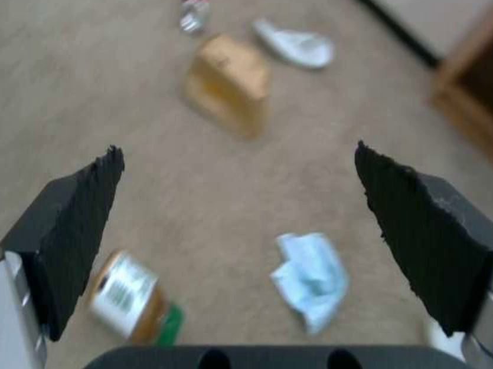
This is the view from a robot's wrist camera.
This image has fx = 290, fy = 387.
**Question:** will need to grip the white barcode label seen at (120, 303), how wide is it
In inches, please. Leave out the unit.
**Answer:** 1.7

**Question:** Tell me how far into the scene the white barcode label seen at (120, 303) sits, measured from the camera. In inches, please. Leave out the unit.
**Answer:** 11.4

